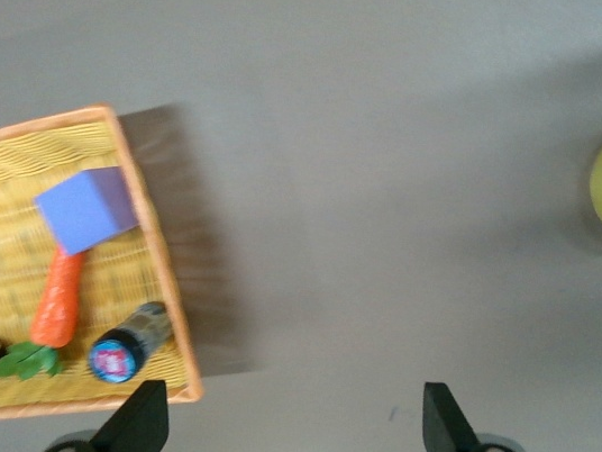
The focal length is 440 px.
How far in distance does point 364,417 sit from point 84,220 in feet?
1.12

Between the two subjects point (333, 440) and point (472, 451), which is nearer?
point (472, 451)

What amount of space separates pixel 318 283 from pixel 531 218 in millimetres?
212

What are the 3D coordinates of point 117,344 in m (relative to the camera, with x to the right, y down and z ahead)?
(-0.162, 0.105, 0.388)

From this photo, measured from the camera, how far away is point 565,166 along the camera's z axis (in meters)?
0.38

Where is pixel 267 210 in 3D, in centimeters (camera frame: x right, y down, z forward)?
(-3.2, -1.5, 43.4)

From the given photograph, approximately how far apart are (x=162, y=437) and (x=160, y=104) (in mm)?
354

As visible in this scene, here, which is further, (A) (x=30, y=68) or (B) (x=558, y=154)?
(A) (x=30, y=68)

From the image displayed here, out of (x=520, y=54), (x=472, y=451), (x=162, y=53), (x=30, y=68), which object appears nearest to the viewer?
(x=472, y=451)

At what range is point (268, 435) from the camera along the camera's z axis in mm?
489

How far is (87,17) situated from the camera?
0.43 m

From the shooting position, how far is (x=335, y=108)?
404mm

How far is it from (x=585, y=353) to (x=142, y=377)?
0.45m

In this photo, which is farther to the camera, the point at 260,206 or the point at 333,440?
the point at 333,440

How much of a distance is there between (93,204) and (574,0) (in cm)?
43.9

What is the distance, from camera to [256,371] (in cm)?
47.4

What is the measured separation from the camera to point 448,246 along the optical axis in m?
0.41

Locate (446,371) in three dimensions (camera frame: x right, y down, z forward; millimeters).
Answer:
(150, 150, 435)

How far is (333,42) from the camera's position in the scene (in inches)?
15.47

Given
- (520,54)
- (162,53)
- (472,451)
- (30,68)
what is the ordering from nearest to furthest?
(472,451), (520,54), (162,53), (30,68)

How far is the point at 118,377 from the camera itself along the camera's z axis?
1.299 ft

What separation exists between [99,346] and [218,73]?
0.890ft

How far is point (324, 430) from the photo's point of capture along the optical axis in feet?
1.56
